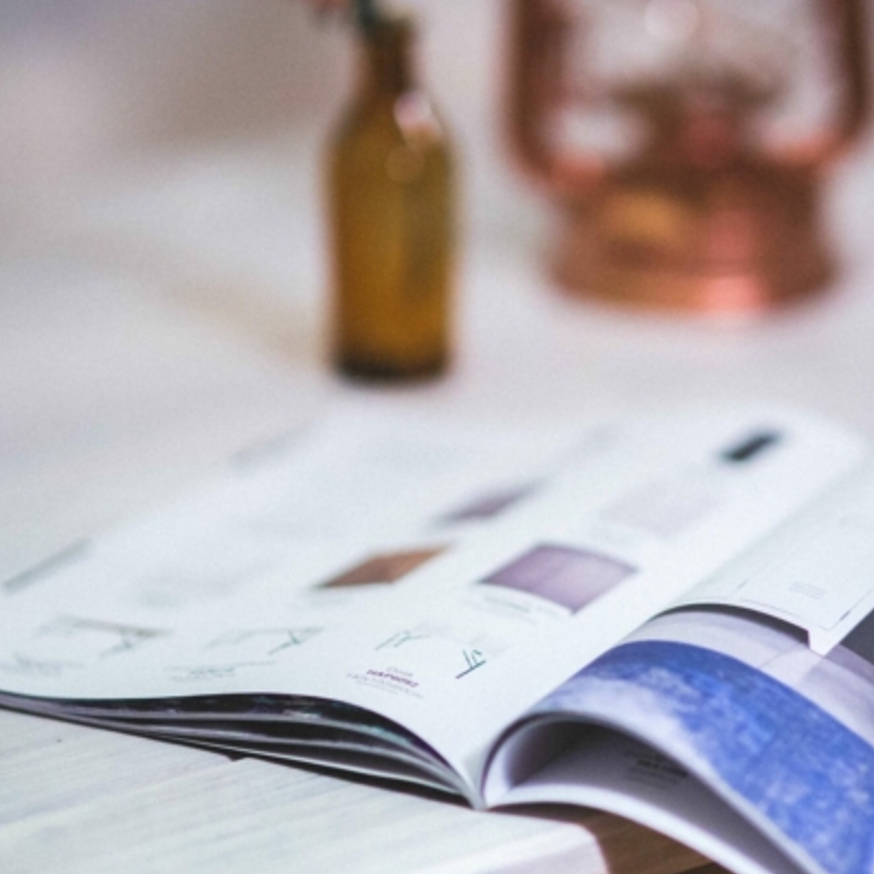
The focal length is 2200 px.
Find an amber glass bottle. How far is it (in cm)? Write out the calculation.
Position in the image: (389, 220)
Edges: (389, 18), (394, 378)
Size in the image = √((394 - 389)² + (378 - 18)²) = 360 px
Real size ≈ 12.6 cm
Distance = focal length × real size / size in the image = 2200 × 12.6 / 360 = 77.0 cm
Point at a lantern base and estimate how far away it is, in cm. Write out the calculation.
Position in the image: (697, 242)
Edges: (558, 247), (822, 238)
Size in the image = √((822 - 558)² + (247 - 238)²) = 264 px
Real size ≈ 10.3 cm
Distance = focal length × real size / size in the image = 2200 × 10.3 / 264 = 85.8 cm
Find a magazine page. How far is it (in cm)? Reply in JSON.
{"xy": [385, 583], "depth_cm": 61.3}
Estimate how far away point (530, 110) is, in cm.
86.1
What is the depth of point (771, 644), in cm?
54.3
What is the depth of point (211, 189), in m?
0.979
